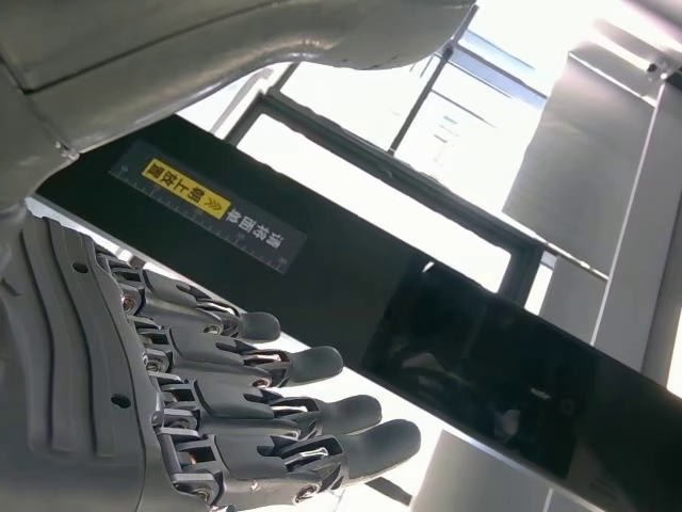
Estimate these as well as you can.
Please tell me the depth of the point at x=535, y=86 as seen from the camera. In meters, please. 3.034 m
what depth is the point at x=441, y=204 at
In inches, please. 108.2 in
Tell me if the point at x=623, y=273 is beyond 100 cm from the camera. Yes
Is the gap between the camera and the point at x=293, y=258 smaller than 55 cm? Yes
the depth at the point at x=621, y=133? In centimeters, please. 284.6 cm
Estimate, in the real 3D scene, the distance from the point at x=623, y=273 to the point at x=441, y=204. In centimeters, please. 100.6 cm
